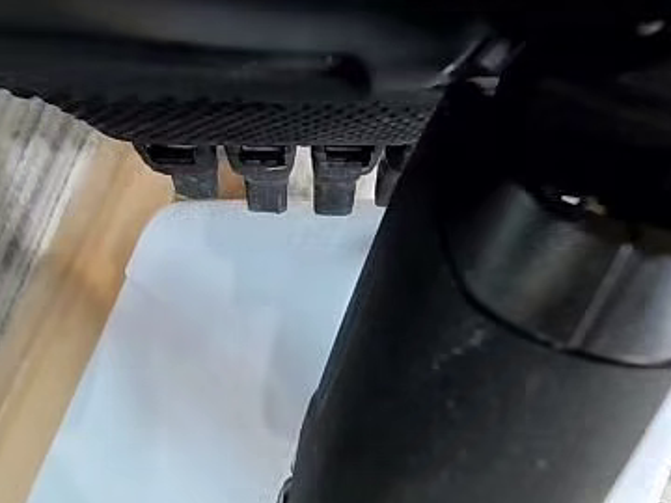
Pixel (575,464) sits 6.8 centimeters from the camera.
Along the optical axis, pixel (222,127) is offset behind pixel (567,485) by 2.4 centimeters.
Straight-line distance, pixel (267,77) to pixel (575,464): 5.7 centimeters.
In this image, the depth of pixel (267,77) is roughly 6.2 centimeters.
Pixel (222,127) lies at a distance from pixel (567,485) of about 7.1 centimeters.
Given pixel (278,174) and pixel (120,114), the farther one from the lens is pixel (278,174).
